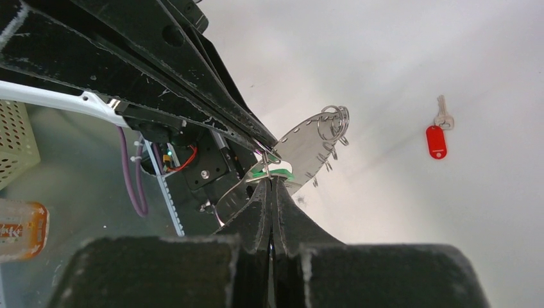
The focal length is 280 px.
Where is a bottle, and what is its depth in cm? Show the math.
Position in the image: (23, 215)
Edges: (24, 202), (24, 258)
Apparent size = 258 - 202 = 56 px
Physical size ~ 9.0 cm
Distance from the camera = focal length * physical size / apparent size = 280 * 9.0 / 56 = 45.0 cm
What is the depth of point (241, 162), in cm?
45.4
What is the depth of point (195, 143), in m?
0.450
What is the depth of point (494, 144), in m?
0.371
